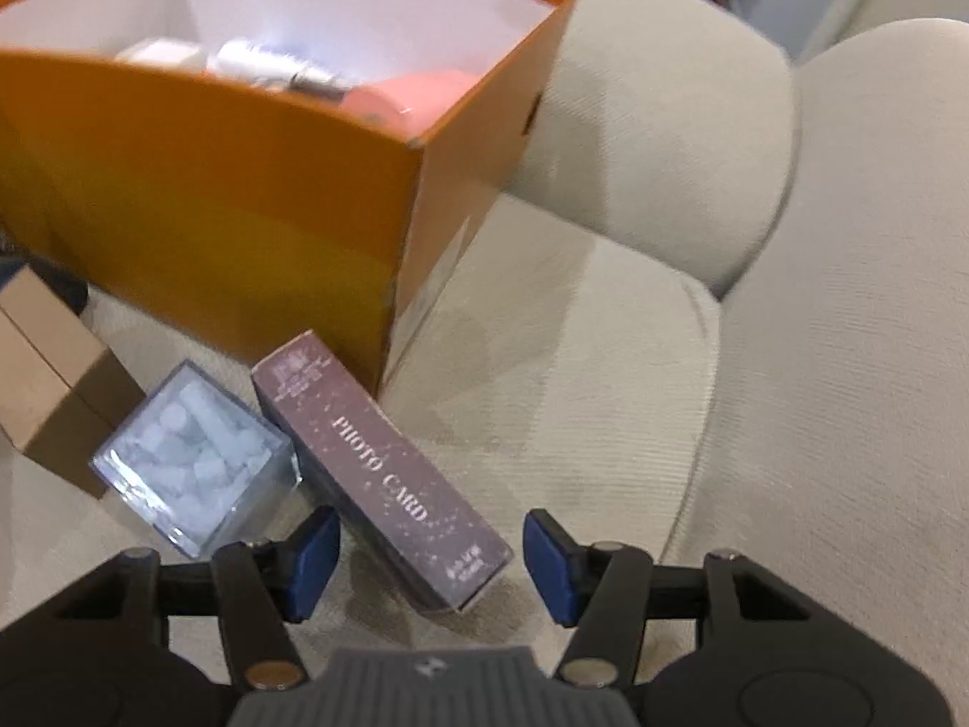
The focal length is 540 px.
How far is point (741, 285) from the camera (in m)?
0.29
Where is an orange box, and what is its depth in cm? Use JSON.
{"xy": [212, 197], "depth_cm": 12.1}
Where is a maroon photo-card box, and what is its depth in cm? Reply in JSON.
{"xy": [385, 476], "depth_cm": 13.1}
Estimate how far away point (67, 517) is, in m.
0.16
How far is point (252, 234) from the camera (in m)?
0.13
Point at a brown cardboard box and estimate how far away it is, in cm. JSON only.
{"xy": [40, 369], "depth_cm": 12.0}
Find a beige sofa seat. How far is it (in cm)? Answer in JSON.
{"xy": [801, 448], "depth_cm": 18.0}
